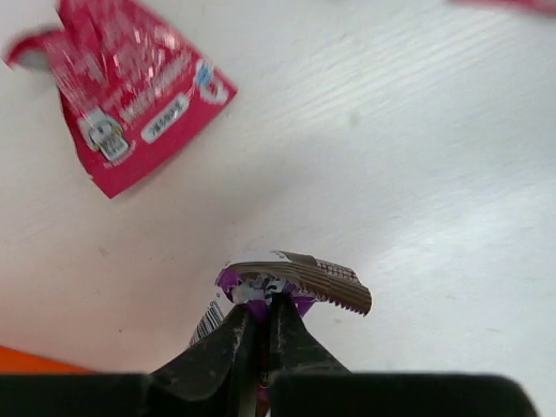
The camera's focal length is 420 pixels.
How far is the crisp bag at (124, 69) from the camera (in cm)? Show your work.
True size ≈ 7.5 cm
Endpoints: (67, 124), (171, 26)
Apparent size = √((171 − 67)² + (124 − 26)²) = 143 px
Distance = focal length × true size ÷ apparent size = 420 × 7.5 ÷ 143 = 22.0 cm
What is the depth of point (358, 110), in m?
0.229
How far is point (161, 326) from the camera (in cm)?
26.9
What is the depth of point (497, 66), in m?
0.219
